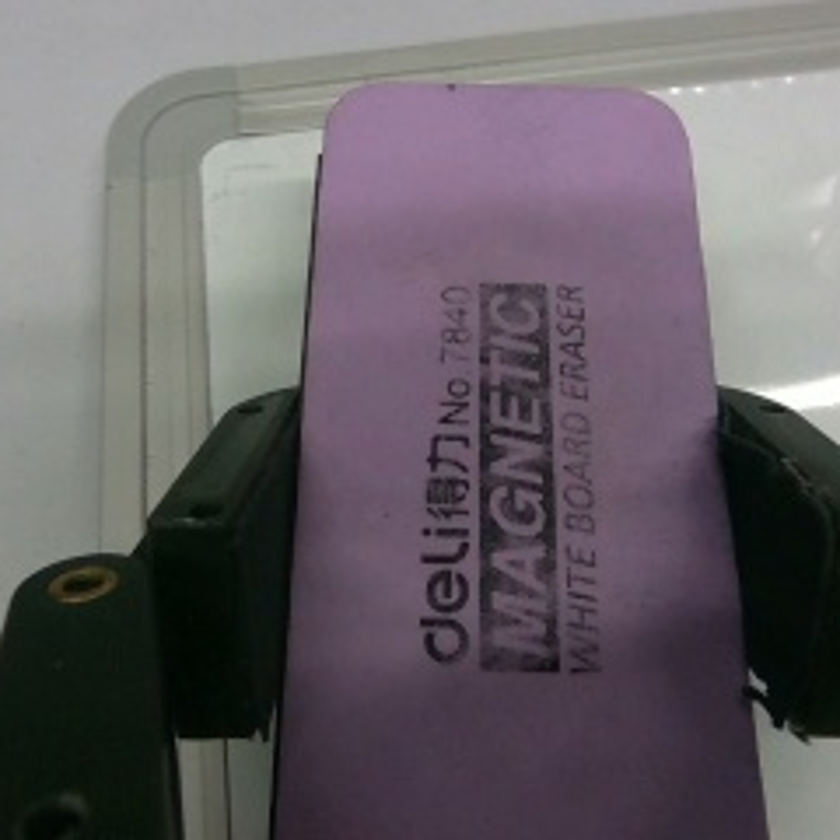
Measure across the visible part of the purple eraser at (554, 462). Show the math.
Actual size ≈ 4.5 cm
Edges: (302, 462), (715, 462)
Size in pixels = 715 - 302 = 413 px
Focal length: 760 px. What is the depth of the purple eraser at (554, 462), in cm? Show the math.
Distance = focal length × actual size / size in pixels = 760 × 4.5 / 413 = 8.3 cm
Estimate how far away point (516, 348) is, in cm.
8.7
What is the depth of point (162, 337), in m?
0.130
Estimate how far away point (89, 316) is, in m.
0.142
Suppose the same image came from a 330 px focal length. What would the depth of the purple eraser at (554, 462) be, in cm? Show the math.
Distance = focal length × actual size / size in pixels = 330 × 4.5 / 413 = 3.6 cm
